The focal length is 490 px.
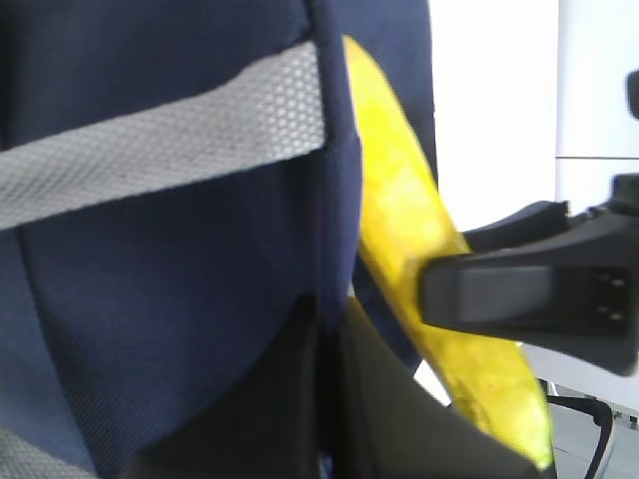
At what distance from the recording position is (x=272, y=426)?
2.55 inches

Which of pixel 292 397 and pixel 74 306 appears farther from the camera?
pixel 74 306

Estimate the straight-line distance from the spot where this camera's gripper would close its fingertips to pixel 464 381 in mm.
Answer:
49

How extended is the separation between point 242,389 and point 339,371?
20mm

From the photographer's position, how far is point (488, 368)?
14.6cm

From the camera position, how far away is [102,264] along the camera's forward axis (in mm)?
123

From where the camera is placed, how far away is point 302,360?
0.086 metres

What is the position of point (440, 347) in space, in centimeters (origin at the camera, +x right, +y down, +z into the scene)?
(3.6, 3.7, 14.5)

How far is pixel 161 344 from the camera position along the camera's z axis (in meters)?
0.126

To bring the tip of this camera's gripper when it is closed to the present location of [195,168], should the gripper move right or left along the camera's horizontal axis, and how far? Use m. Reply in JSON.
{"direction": "left", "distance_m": 0.029}

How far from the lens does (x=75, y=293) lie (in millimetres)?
122

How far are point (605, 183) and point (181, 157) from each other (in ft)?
3.088

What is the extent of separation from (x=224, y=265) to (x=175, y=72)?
48 millimetres

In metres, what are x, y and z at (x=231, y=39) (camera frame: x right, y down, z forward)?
(-0.020, -0.042, 0.114)

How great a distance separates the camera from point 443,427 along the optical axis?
66 mm

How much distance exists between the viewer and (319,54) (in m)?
0.103

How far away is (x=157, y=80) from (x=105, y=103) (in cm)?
1.4

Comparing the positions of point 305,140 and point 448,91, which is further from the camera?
point 448,91

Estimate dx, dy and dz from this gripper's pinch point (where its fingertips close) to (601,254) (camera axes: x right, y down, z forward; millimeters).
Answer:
(73, -23, 13)

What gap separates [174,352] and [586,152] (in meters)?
0.857

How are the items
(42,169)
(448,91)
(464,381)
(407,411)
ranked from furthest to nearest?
(448,91) > (464,381) > (42,169) > (407,411)

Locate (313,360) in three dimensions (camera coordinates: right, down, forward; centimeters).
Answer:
(-0.1, 2.5, 8.9)

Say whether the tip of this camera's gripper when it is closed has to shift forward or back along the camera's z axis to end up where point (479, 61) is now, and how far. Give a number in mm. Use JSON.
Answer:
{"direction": "forward", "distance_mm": 461}

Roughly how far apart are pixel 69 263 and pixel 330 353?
69 mm

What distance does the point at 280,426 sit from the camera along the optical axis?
65 millimetres

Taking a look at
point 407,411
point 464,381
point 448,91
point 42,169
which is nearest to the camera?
point 407,411

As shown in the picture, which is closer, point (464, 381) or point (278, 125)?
point (278, 125)
